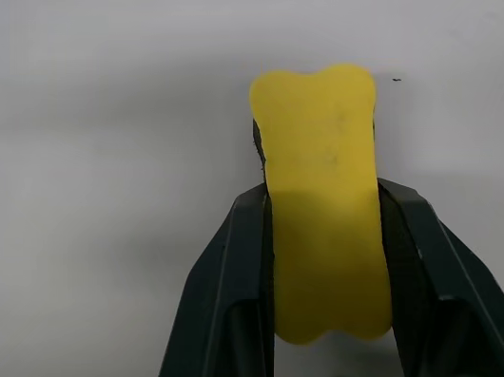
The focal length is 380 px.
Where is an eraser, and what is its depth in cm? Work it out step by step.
Location: (321, 210)
Opposite edges: (310, 74), (330, 329)
Apparent span = sqrt((330 - 310)^2 + (329 - 74)^2) = 256 px
Real span ≈ 5.9 cm
Depth = focal length * real span / apparent span = 380 * 5.9 / 256 = 8.8 cm
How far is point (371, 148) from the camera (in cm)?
8.8
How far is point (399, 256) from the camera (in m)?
0.074
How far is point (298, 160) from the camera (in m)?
0.087
